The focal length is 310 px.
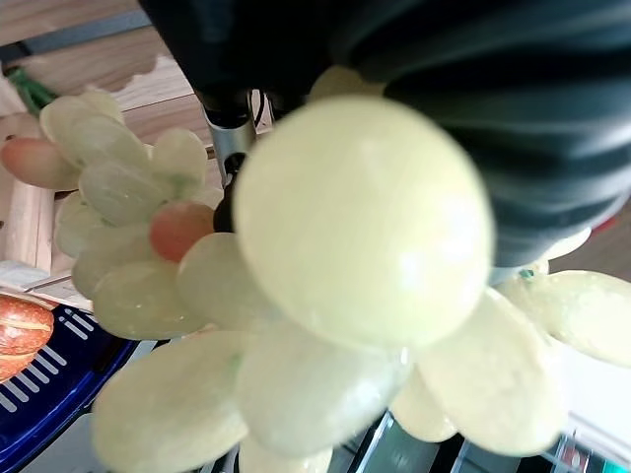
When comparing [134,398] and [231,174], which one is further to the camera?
[231,174]

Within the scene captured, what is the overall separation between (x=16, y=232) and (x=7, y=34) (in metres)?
0.120

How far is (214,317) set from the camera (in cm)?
7.9

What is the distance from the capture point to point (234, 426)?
68 mm

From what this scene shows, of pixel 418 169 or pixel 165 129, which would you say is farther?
pixel 165 129

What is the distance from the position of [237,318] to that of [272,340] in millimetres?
12

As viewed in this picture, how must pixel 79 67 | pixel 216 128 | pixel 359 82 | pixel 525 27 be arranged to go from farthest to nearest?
pixel 79 67, pixel 216 128, pixel 359 82, pixel 525 27

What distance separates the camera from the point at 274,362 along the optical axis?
67 mm

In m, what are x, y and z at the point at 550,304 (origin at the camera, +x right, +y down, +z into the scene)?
(0.064, 0.014, 0.086)

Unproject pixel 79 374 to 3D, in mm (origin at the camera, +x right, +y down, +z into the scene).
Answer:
(-343, 170, 440)

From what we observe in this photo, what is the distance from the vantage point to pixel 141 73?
0.225 meters

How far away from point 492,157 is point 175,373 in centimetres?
7.4

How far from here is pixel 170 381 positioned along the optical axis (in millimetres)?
65

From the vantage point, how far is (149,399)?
0.206 feet

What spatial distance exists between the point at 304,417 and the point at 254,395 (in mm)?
11

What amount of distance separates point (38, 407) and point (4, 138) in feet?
1.283

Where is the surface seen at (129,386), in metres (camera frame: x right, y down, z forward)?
(-0.040, 0.028, 0.065)

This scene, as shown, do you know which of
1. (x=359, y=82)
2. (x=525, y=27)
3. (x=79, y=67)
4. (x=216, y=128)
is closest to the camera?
(x=525, y=27)

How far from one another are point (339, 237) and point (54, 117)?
0.138 m

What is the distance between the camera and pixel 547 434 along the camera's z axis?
6.1 centimetres

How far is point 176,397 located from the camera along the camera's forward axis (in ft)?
0.209

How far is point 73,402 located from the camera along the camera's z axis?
0.429 m

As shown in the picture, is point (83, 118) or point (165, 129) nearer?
point (83, 118)
